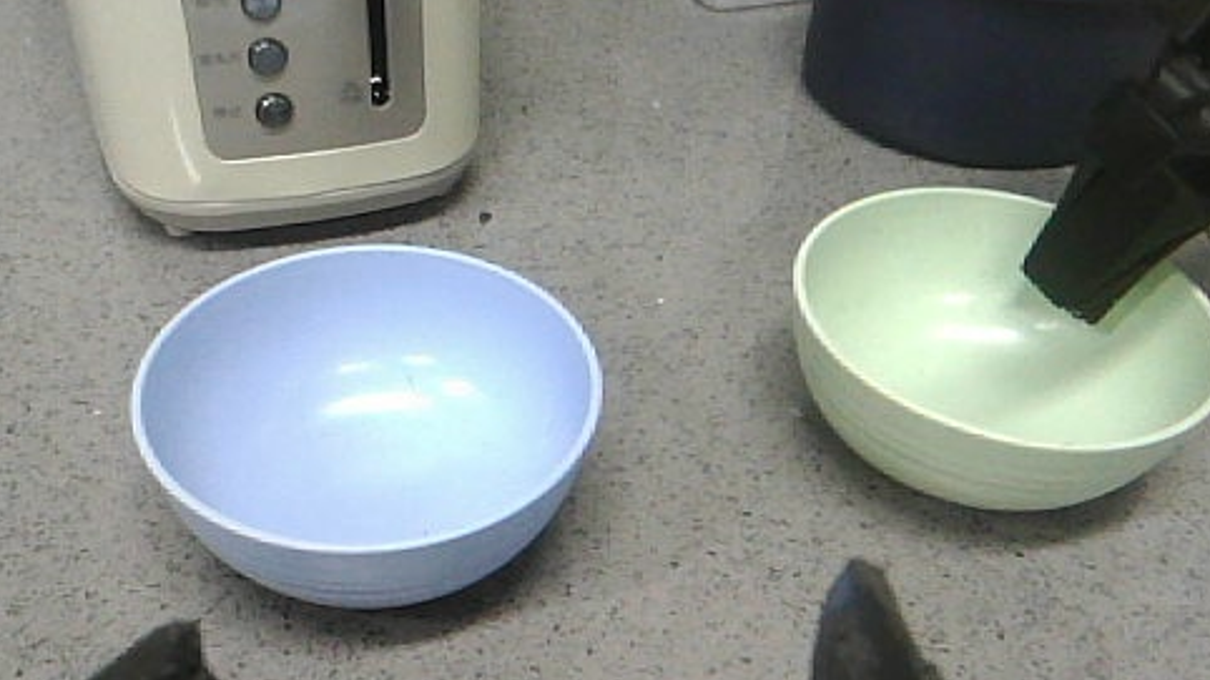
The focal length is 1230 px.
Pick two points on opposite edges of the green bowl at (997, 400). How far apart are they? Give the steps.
Physical size: about 12.7 cm
Opposite edges: (798, 254), (1177, 444)
Size in pixels = sqrt((1177 - 798)^2 + (444 - 254)^2) = 424 px
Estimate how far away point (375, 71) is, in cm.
45.3
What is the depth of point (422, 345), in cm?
41.2
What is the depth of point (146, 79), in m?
0.436
